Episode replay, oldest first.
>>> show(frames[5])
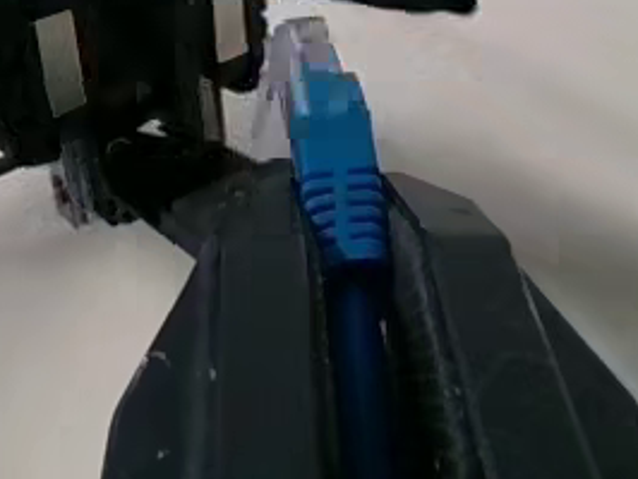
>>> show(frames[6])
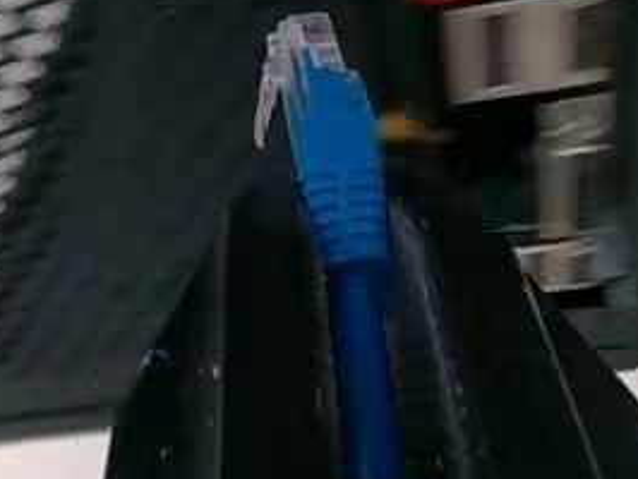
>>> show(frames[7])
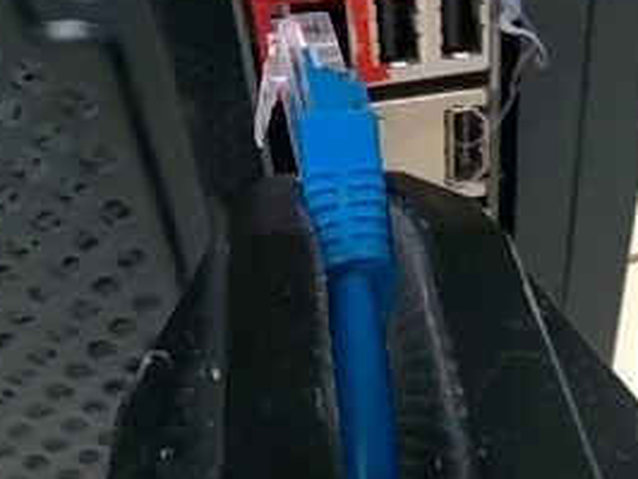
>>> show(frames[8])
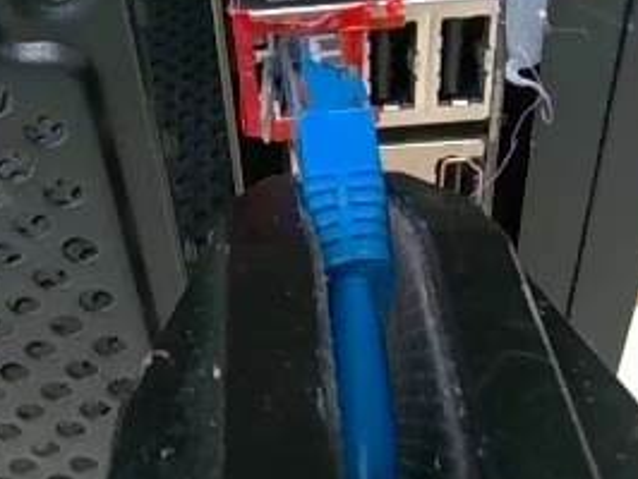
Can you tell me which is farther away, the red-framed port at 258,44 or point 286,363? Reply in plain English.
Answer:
The red-framed port at 258,44 is further away.
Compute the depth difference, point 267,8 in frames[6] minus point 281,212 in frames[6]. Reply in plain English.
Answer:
Approximately 87 millimeters.
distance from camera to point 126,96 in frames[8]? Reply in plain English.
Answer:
That's 120 millimeters.
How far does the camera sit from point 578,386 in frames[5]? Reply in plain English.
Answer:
Estimated at 69 millimeters.
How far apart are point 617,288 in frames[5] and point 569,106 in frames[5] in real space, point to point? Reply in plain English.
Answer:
The distance is about 53 millimeters.
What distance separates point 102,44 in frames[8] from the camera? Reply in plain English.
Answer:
114 millimeters from the camera.
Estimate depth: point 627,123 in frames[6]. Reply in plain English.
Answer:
It's about 192 millimeters away.
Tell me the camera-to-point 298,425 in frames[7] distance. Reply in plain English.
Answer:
That's 64 millimeters.
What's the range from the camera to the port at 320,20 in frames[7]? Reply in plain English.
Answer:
It's roughly 128 millimeters from the lens.
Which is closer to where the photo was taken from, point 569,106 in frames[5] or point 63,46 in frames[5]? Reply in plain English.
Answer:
Point 63,46 in frames[5], by the look of it.
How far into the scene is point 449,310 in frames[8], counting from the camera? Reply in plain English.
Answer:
About 72 millimeters from the camera.
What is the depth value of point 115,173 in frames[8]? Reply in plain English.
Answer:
Maybe 128 millimeters.
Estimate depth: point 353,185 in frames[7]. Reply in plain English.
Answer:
Estimated at 89 millimeters.
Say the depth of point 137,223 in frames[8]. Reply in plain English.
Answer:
Roughly 135 millimeters.
